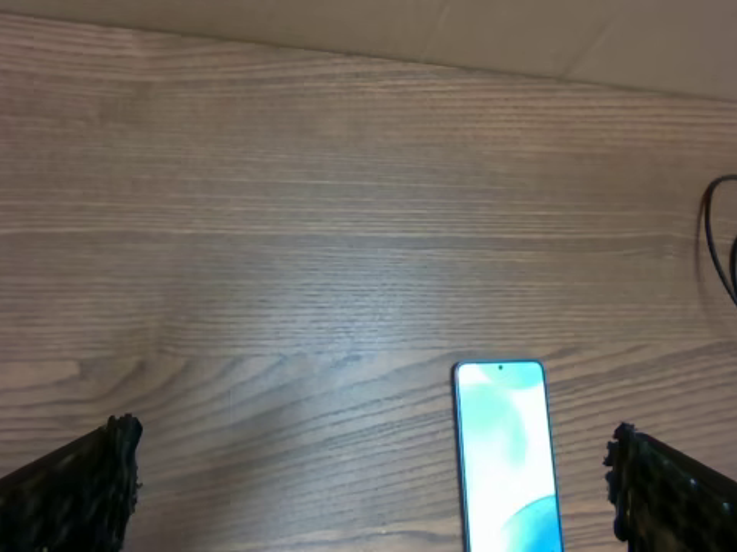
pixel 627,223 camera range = 0.454 meters.
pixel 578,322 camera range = 0.418 meters.
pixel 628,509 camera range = 0.090 meters.
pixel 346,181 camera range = 0.401 meters.
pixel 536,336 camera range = 0.407 meters.
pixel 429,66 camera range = 0.446 meters.
